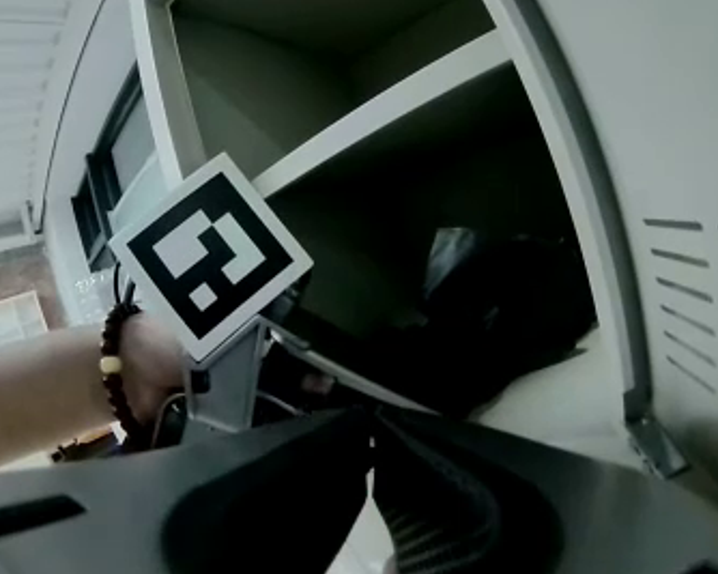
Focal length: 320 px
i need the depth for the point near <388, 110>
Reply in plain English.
Relative to the camera, the point near <388, 110> sits at a depth of 18.6 cm.
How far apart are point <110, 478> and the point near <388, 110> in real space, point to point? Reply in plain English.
The segment joining point <110, 478> and the point near <388, 110> has a length of 21.3 cm.
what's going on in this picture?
a gripper with black fingers is pointed at an open pale cabinet holding something dark, while a person's arm reaches in from the left.
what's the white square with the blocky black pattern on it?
a fiducial marker tag
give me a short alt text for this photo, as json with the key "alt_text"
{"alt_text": "a gripper reaching toward an open metal locker with a dark bundle inside"}
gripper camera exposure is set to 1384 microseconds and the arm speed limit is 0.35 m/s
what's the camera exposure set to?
the camera exposure is set to 1384 microseconds.
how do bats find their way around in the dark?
most bats use echolocation, making calls and listening for the echoes.
